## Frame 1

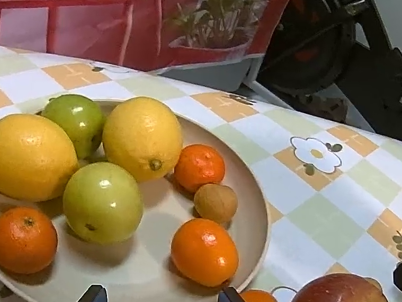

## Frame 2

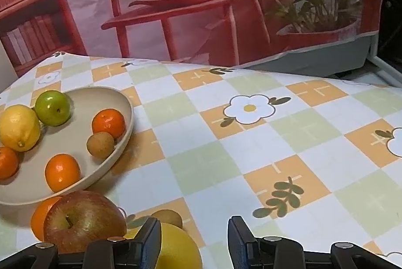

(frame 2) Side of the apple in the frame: left.
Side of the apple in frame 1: left.
